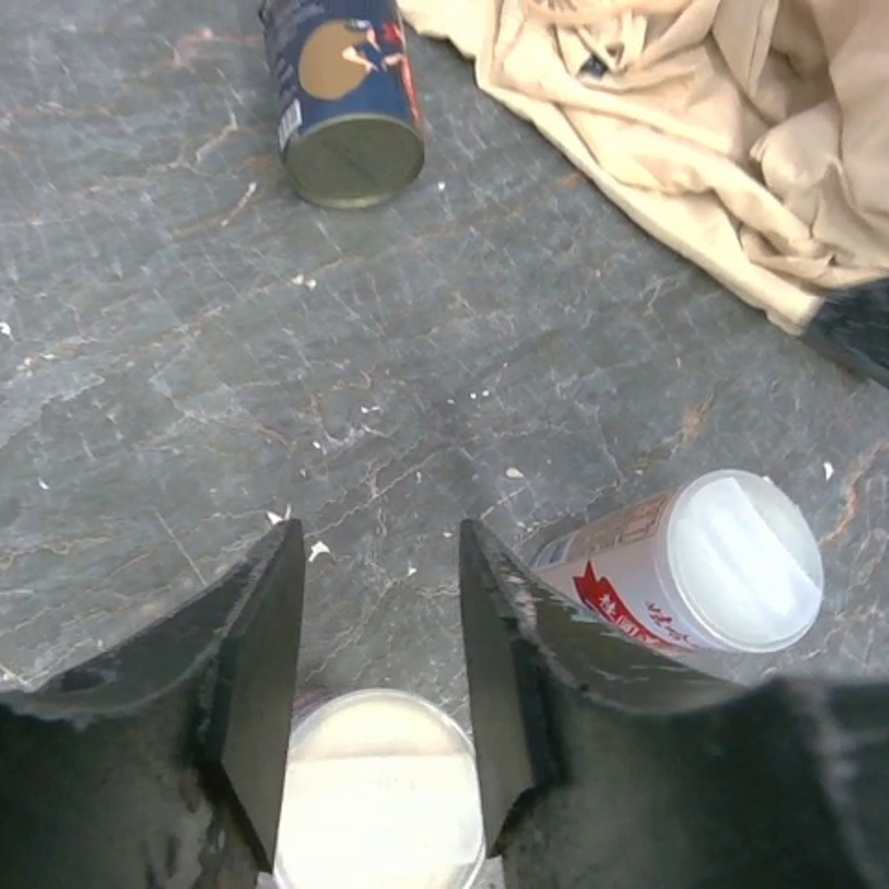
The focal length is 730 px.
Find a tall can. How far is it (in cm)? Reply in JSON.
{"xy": [706, 565], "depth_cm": 25.2}
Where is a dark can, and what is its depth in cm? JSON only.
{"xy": [349, 130], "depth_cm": 34.4}
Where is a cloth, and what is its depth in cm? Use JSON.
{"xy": [784, 139], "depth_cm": 42.9}
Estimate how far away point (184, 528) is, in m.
0.328
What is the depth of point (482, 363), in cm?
39.5
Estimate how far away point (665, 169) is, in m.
0.446
